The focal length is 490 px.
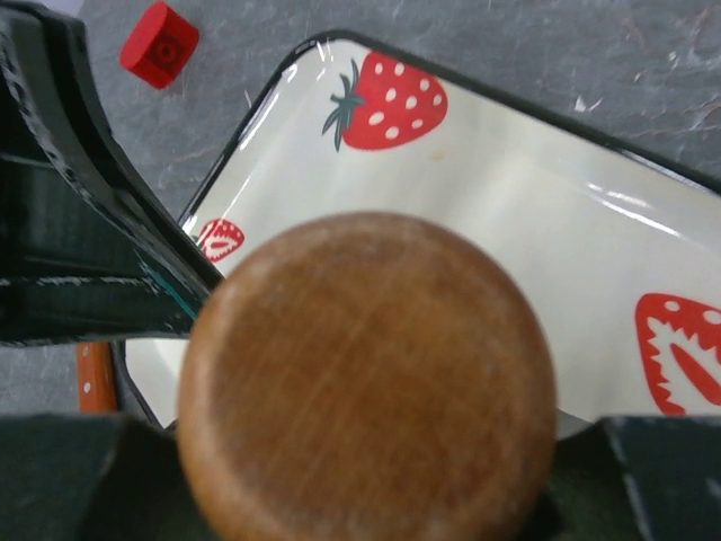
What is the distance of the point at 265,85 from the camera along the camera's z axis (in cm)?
33.4

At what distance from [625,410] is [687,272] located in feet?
0.194

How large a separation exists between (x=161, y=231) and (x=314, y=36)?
22.0 cm

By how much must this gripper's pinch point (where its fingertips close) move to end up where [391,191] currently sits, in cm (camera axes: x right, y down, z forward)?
(1.1, -6.1, 11.8)

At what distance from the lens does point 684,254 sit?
0.184m

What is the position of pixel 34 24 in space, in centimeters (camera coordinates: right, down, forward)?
(-9.0, -6.8, 13.8)

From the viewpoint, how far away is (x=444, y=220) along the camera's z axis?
9.63 inches

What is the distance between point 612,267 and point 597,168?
46mm

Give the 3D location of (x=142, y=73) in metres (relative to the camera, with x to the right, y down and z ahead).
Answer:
(-0.180, -0.163, 0.411)

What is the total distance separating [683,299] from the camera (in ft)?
0.592

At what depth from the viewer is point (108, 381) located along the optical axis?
0.345 metres

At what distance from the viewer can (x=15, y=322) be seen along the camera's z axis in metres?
0.161

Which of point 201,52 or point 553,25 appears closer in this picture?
point 553,25

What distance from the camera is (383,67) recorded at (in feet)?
0.960

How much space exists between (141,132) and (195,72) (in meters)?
0.071

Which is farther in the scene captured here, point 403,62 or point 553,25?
point 403,62

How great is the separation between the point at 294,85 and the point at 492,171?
0.514 ft

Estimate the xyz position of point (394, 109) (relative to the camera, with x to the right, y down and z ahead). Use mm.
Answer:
(20, -93, 280)

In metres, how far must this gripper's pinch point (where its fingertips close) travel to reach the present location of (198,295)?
0.075

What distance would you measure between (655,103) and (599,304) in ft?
0.312

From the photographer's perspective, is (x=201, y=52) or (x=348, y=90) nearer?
(x=348, y=90)

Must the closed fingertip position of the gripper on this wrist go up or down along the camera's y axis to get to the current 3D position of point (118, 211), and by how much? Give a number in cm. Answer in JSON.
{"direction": "up", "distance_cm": 3.7}

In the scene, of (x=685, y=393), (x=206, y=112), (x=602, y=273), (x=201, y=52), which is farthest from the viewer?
(x=201, y=52)

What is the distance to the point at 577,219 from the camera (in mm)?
210

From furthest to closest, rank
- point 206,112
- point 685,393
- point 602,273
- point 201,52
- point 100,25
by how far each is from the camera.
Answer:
point 100,25 > point 201,52 > point 206,112 > point 602,273 > point 685,393

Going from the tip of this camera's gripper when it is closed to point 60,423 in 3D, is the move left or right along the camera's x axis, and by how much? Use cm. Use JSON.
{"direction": "left", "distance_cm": 2.8}

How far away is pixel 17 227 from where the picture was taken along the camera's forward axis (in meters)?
0.151
